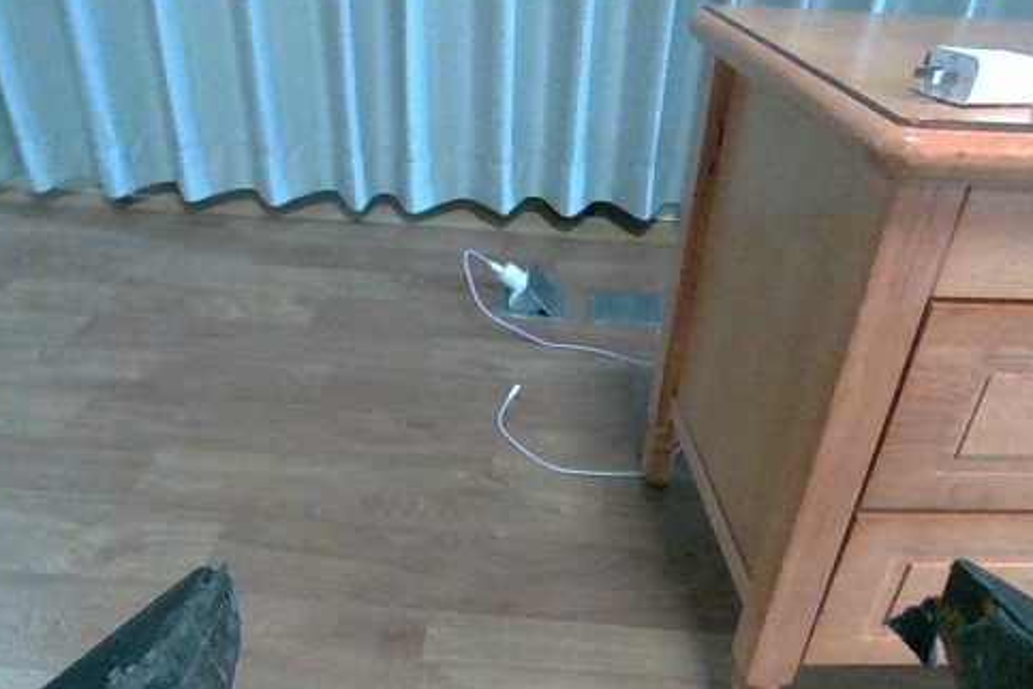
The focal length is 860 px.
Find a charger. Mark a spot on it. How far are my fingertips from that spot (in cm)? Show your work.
Where the fingertips would meet: pixel (566, 611), depth ~ 10.2 cm
Charger: pixel (954, 75), depth ~ 43.6 cm
Ahead = object depth - fingertip depth = 43.6 - 10.2 = 33.4 cm
Right of the fingertips ~ 23.0 cm
Down from the fingertips ~ -20.4 cm
Distance = sqrt(ahead**2 + right**2 + down**2) = sqrt(33.4**2 + 23.0**2 + (-20.4)**2) = 45.4 cm
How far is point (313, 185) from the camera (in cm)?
171.7
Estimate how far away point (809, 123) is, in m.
0.537
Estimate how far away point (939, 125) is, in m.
0.413
